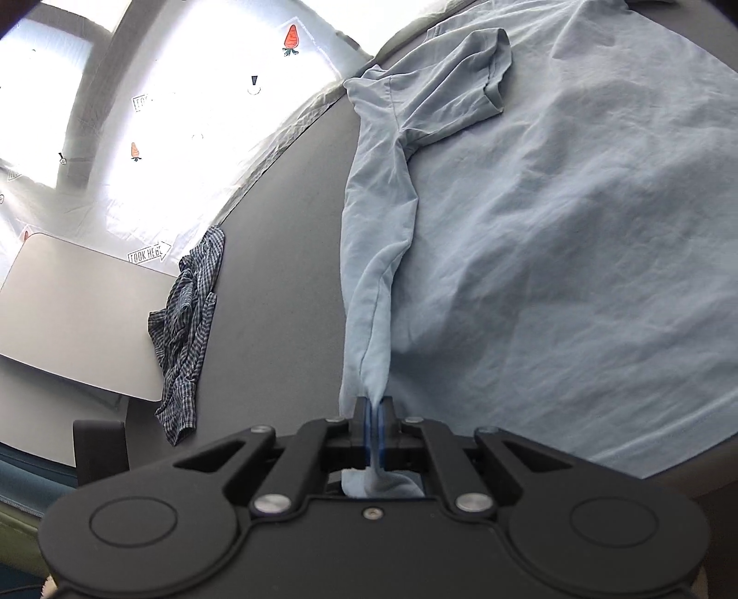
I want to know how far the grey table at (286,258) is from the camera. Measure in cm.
~47.4cm
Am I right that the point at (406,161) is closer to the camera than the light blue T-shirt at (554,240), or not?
No
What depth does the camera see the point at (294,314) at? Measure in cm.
~40.1cm
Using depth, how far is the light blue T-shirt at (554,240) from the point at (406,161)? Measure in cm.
~20.9cm
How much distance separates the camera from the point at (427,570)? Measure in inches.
~1.6in
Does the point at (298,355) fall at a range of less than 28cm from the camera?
No
